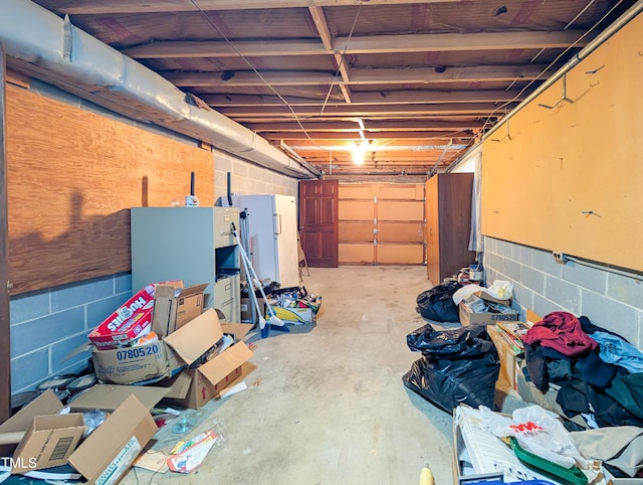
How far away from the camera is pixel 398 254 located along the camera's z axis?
7.97m

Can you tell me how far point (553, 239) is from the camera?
2.32 meters

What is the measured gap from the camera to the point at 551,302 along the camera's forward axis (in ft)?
7.95

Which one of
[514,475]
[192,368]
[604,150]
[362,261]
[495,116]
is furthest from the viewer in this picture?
[362,261]

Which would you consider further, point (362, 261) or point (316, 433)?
point (362, 261)

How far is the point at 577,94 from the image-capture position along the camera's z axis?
2031 millimetres

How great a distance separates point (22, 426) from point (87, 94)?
1.94 m

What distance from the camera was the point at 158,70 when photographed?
2.66 meters

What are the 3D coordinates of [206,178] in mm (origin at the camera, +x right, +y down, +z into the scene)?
(-1302, -722, 3742)

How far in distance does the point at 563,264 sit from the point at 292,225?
10.9 ft

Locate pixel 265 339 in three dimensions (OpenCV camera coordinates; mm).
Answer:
(-553, 961, 3277)

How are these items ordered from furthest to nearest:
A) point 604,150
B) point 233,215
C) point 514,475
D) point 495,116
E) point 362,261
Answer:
point 362,261, point 495,116, point 233,215, point 604,150, point 514,475

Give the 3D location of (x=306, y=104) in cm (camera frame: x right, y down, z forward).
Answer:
(-14, -135, 323)

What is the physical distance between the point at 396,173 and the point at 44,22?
7460 millimetres

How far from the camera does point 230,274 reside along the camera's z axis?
3.16m

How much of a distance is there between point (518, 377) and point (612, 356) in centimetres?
59

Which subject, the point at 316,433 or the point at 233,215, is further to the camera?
the point at 233,215

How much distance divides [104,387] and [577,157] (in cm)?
313

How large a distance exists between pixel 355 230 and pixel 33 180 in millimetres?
6637

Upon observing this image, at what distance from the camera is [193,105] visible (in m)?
2.90

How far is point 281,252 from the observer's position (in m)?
4.39

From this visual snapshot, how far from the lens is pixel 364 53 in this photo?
2438mm

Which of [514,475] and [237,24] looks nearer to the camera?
[514,475]
